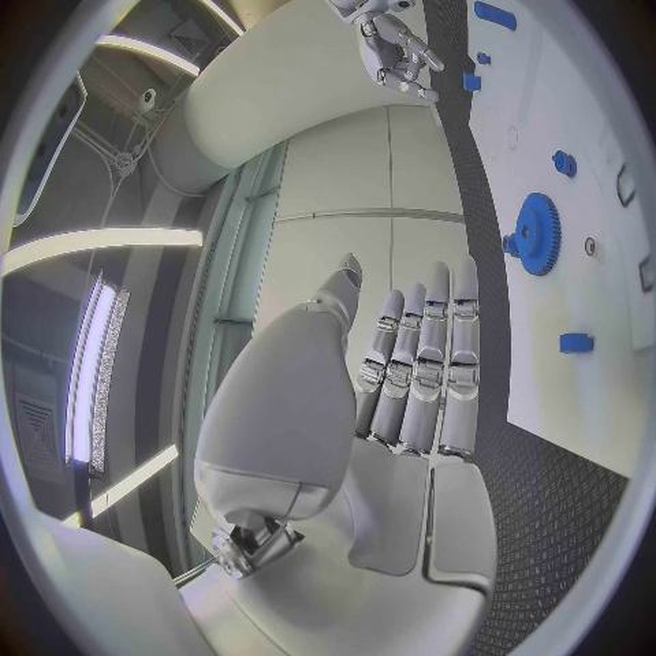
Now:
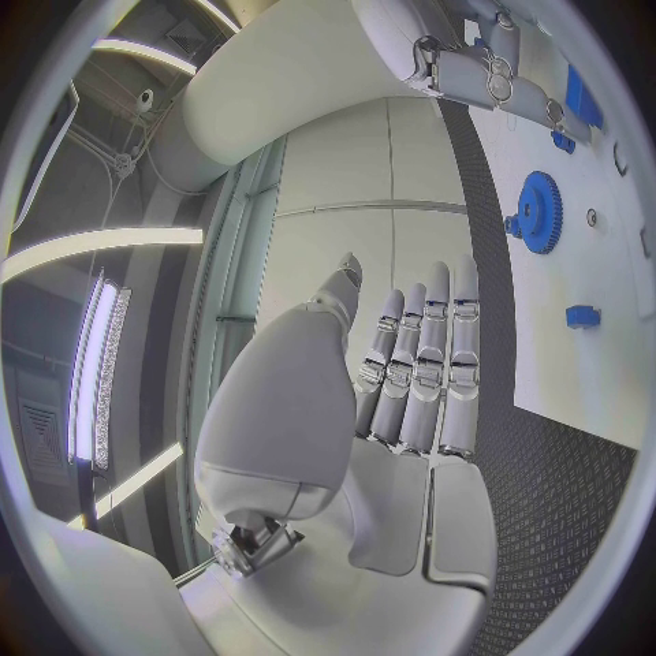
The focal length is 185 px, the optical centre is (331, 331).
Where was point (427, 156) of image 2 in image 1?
[426, 165]
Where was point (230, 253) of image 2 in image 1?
[229, 256]
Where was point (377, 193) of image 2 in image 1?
[377, 201]
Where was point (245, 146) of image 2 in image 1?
[246, 150]
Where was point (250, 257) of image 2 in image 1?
[249, 261]
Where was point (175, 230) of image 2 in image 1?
[174, 231]
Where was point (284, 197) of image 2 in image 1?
[284, 202]
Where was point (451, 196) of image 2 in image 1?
[450, 205]
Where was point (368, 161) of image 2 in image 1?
[368, 169]
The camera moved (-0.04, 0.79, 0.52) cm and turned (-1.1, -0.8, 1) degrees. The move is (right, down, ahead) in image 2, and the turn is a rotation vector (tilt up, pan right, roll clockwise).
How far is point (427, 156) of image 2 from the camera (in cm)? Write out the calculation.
In image 1: (426, 165)
Lens distortion: too large to triangulate
Depth by eye ≈ 87.2 cm
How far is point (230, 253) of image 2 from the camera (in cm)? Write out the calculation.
In image 1: (229, 256)
Lens distortion: too large to triangulate
Depth by eye ≈ 174.1 cm
